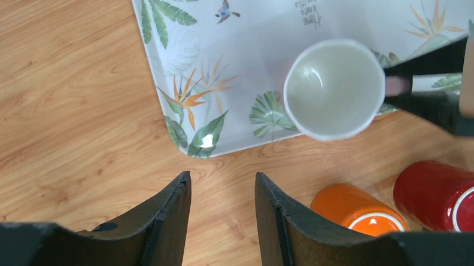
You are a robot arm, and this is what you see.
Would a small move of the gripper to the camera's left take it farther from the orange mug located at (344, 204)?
yes
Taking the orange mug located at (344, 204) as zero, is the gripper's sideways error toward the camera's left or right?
left
